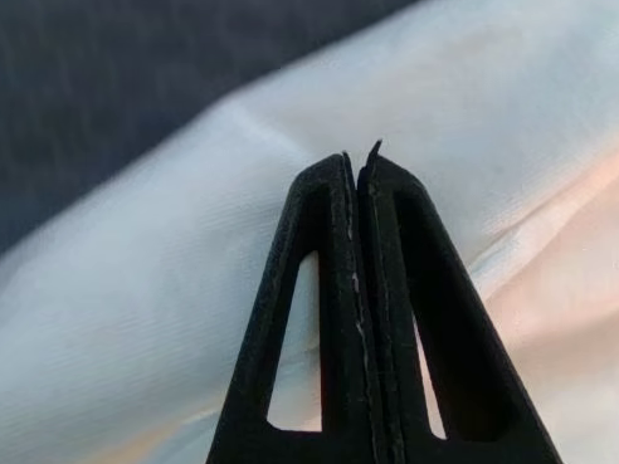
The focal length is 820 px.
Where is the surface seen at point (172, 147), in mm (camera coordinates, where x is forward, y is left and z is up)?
(128, 22, 13)

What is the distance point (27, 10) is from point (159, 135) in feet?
0.09

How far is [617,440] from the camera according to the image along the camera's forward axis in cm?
16.5

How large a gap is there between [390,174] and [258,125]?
24 mm

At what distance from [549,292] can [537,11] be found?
5.1 cm

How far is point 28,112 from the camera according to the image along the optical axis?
12.0cm

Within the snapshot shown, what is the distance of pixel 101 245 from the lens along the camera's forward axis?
0.12 meters

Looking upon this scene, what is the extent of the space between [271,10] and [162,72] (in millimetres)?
20

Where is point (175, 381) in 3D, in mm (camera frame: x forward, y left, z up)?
(122, 20, -22)

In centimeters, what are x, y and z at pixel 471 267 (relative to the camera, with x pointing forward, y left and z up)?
(13.7, -2.7, -0.6)

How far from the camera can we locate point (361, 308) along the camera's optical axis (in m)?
0.10

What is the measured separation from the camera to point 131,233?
4.79 inches

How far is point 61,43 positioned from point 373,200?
5.1 centimetres

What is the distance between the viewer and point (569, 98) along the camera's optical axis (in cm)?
13.4

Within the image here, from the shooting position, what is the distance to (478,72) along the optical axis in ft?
0.43

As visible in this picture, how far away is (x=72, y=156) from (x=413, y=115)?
5.4 centimetres

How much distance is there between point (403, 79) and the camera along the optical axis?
0.13 metres

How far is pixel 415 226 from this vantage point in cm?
11.3
